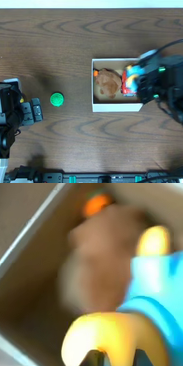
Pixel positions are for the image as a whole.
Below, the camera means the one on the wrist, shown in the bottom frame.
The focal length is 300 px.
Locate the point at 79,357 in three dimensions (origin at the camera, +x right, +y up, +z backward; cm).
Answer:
(-0.3, -2.6, -9.5)

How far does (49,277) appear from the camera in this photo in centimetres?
33.0

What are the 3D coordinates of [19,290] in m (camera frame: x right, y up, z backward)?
(-0.067, -0.015, -0.286)

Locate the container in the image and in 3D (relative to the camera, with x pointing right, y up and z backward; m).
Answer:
[11, 303], at (-0.075, -0.027, -0.286)

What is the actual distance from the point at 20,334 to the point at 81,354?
8.84 inches

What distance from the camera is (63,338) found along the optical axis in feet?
1.05

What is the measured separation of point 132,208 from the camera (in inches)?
11.61

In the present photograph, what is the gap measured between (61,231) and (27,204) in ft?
0.36

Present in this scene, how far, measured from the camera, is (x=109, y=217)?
0.28 meters

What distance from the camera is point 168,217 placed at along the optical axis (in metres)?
0.29

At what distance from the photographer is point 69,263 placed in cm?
34.3

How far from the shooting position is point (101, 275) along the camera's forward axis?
257mm

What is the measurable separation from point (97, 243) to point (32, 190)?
16.2 centimetres
